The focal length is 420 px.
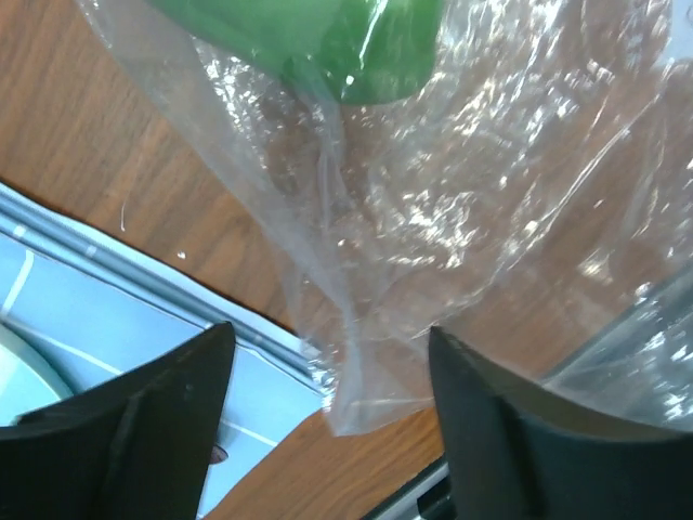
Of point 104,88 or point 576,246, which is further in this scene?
point 576,246

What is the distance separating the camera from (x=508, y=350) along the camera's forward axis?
0.23m

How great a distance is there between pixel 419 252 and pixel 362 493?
0.18 metres

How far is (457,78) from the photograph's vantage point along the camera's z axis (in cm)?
15.9

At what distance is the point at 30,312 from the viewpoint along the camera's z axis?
189 millimetres

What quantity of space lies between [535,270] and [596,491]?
162mm

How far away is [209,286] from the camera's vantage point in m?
0.19

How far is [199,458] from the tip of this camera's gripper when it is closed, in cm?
5.6

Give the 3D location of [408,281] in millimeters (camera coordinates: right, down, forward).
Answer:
(26, 8, 200)

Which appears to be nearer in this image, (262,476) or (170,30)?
(170,30)

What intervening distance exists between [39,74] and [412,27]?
5.22 inches

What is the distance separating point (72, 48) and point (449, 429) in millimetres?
176

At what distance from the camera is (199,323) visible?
0.19 metres

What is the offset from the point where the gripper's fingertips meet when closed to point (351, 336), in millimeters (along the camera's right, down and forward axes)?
(7, 12, 64)

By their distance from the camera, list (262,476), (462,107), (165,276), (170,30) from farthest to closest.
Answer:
(262,476), (165,276), (462,107), (170,30)

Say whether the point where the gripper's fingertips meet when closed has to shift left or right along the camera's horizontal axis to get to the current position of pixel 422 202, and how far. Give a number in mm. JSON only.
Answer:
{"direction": "right", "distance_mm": 38}

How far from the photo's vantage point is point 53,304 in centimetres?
18.8

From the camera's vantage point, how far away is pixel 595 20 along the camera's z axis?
15.3cm

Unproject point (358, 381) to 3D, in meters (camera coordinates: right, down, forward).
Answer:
(0.003, 0.064, 0.227)

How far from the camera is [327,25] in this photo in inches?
5.69

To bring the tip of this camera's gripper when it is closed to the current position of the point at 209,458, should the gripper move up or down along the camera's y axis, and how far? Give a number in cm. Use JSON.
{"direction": "down", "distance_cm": 3.3}

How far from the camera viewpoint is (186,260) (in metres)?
0.19

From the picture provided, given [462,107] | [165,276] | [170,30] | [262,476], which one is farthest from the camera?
[262,476]

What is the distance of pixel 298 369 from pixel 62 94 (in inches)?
6.04

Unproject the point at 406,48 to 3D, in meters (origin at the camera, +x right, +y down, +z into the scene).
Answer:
(0.019, -0.077, 0.151)

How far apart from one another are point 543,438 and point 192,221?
156 millimetres

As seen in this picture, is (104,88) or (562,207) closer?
(104,88)
